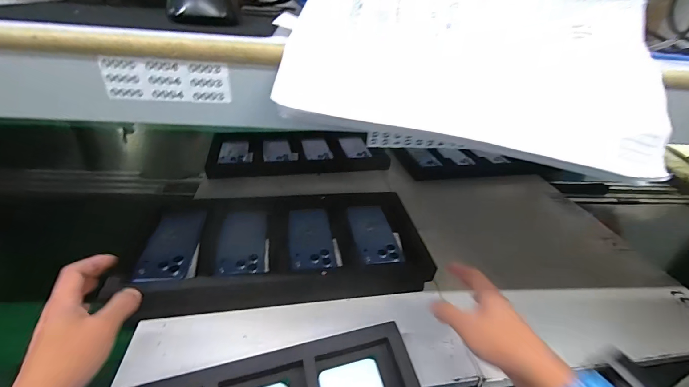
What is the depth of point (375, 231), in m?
0.567
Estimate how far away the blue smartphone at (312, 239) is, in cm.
54.5
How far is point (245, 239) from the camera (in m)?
0.512
